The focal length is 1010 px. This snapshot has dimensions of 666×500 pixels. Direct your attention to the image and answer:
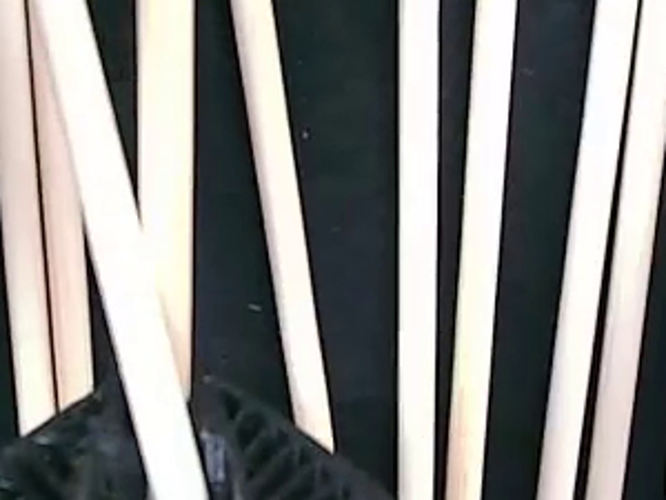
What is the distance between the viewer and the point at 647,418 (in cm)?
17.3

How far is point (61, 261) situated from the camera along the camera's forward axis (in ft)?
0.483

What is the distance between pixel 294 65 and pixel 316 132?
0.41 inches

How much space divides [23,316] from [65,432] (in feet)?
0.122

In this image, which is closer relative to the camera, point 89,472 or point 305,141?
point 89,472

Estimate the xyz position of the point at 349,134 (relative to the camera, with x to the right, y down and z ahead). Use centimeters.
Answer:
(0.2, -1.7, 15.4)

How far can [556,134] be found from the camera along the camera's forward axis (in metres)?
0.159

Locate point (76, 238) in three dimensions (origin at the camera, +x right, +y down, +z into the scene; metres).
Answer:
(-0.038, -0.002, 0.148)

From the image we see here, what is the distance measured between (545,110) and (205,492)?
78 mm

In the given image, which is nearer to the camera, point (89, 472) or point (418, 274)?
point (89, 472)

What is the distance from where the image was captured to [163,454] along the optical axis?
0.402ft

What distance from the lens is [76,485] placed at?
0.355ft

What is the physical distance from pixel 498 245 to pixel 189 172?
5.0 centimetres

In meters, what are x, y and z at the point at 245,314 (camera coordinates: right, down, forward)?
(-0.014, 0.010, 0.156)

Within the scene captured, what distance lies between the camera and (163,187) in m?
0.146

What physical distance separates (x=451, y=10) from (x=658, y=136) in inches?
1.50

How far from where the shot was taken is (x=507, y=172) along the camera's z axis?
0.523ft

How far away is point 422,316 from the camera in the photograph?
0.159m

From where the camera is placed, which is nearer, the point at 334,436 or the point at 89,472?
the point at 89,472

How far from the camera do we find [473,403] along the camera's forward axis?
0.164 metres

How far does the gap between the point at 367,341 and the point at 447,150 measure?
32 mm
